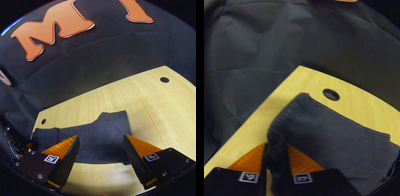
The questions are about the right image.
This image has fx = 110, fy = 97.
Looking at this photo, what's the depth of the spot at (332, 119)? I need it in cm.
26.1 cm
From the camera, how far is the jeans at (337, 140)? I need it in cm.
21.1 cm
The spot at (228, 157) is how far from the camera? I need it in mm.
134 mm
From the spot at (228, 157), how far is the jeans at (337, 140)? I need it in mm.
244 mm
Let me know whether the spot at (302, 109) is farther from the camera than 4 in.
yes
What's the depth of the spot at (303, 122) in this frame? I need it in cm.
24.1 cm
